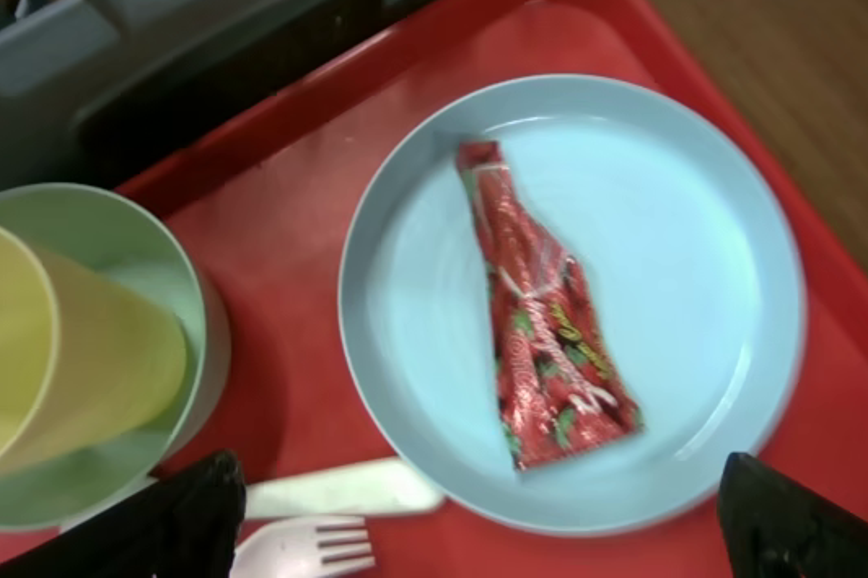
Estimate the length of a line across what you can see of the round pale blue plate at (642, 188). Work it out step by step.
Physical size: about 18.4 cm
Edges: (412, 463), (732, 143)
Apparent size = sqrt((732 - 412)^2 + (463 - 143)^2) = 453 px
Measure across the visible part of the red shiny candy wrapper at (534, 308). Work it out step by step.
Physical size: about 13.7 cm
Edges: (479, 142), (582, 451)
Apparent size = sqrt((582 - 479)^2 + (451 - 142)^2) = 326 px
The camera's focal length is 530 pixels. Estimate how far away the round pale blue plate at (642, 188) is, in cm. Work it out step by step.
Distance = focal length * physical size / apparent size = 530 * 18.4 / 453 = 21.5 cm
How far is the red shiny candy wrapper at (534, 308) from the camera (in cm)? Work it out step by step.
Distance = focal length * physical size / apparent size = 530 * 13.7 / 326 = 22.3 cm
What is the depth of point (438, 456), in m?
0.21
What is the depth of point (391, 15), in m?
0.25
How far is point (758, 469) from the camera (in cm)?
8.3
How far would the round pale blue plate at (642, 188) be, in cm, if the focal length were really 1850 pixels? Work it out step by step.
Distance = focal length * physical size / apparent size = 1850 * 18.4 / 453 = 75.1 cm
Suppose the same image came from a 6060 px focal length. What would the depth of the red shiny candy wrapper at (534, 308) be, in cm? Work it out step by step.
Distance = focal length * physical size / apparent size = 6060 * 13.7 / 326 = 254.7 cm
